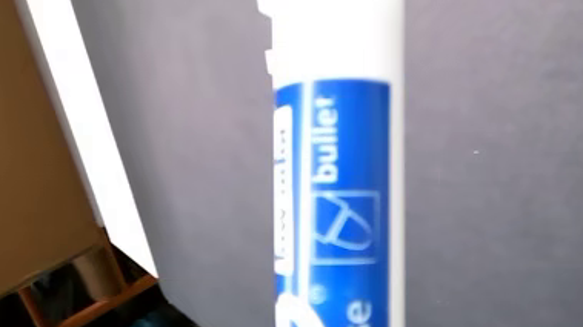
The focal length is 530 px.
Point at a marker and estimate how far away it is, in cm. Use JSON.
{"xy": [333, 249], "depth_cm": 8.0}
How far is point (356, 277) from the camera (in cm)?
8.0
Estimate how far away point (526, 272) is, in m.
0.161
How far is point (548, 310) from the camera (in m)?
0.162
